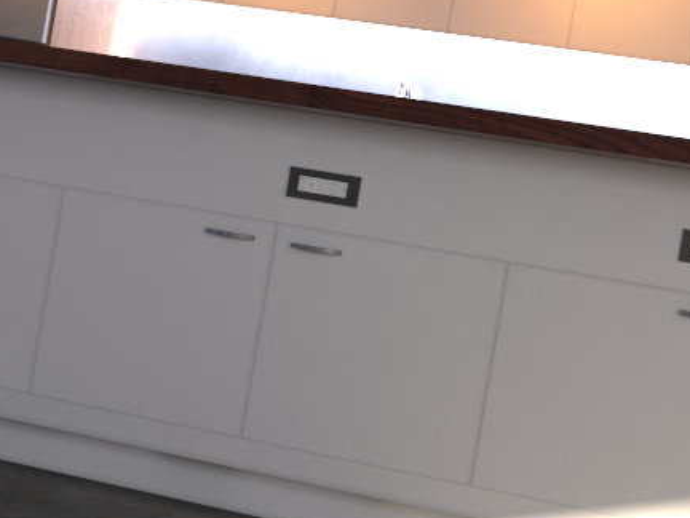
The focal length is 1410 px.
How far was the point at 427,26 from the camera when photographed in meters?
5.77

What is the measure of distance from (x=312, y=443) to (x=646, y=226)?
85cm

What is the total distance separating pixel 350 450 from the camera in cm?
308

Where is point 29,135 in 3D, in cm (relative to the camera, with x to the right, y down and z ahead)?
(-73, -29, 326)

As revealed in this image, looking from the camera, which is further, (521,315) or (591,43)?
(591,43)

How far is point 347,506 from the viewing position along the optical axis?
314 centimetres

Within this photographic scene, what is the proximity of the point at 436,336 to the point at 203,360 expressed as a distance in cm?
53

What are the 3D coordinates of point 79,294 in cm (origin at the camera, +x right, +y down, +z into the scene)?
(-61, 8, 323)

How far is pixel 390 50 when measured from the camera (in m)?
6.04

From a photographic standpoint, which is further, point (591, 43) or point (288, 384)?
point (591, 43)

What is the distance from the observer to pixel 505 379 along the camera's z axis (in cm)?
302

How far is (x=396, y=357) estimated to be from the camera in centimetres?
307

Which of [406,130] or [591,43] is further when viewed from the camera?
[591,43]

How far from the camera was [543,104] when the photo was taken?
589cm

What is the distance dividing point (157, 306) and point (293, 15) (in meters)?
2.99

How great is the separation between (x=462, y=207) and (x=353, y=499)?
691 millimetres

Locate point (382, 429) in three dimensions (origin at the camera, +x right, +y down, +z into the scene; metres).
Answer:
(0.08, 0.37, 3.07)

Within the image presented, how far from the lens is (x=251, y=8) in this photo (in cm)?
596

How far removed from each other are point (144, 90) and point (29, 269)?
493 millimetres

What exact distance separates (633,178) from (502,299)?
37cm

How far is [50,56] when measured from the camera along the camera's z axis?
3.13m
